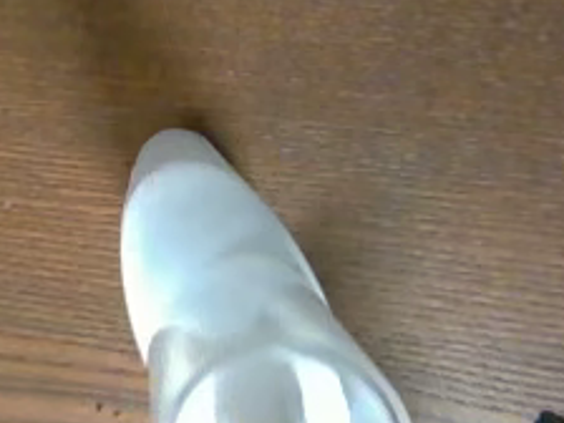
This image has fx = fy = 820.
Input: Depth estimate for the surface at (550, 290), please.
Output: ~24.9 centimetres
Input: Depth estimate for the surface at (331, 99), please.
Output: ~23.1 centimetres
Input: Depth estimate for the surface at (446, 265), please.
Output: ~24.4 centimetres
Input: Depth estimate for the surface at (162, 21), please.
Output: ~22.0 centimetres
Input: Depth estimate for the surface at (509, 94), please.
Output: ~23.8 centimetres
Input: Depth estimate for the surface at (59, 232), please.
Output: ~22.6 centimetres
